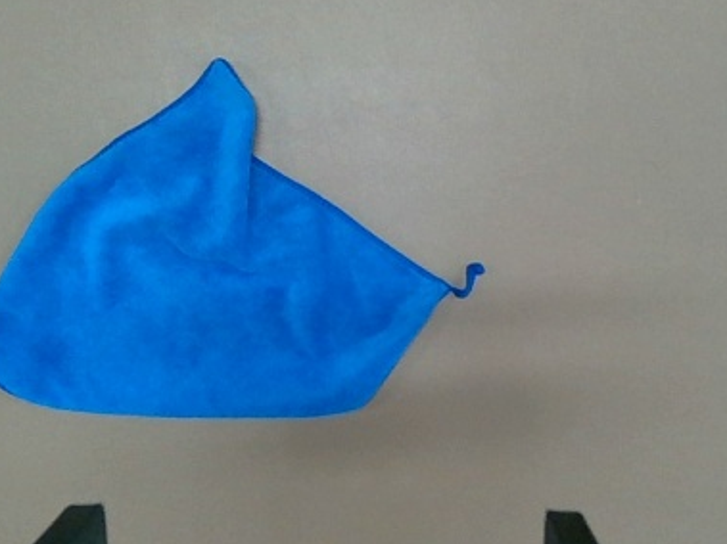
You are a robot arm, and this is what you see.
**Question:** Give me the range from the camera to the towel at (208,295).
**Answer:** 0.573 m

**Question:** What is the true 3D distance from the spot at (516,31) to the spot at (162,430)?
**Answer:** 0.411 m

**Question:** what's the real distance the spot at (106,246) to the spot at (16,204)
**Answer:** 0.075 m

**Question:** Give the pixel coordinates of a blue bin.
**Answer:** blue bin not visible

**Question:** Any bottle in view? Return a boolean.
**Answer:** false

